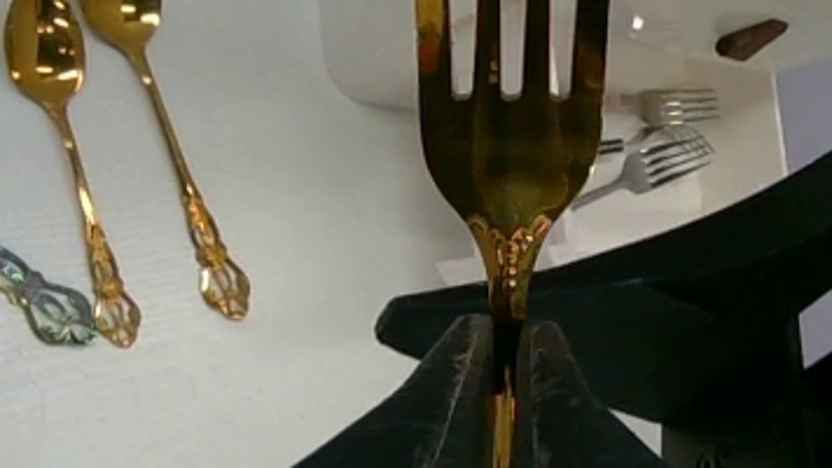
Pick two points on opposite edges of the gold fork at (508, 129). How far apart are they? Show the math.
Actual size ~ 2.5 cm
Edge pixels: (421, 127), (599, 132)
Size in the image = sqrt((599 - 421)**2 + (132 - 127)**2) = 178 px
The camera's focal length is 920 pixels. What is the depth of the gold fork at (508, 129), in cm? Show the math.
Distance from the camera = focal length * actual size / size in the image = 920 * 2.5 / 178 = 12.9 cm
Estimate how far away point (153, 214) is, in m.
0.43
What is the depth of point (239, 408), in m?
0.45
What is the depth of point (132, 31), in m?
0.43
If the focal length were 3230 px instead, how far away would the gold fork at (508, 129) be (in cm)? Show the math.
Distance from the camera = focal length * actual size / size in the image = 3230 * 2.5 / 178 = 45.4 cm
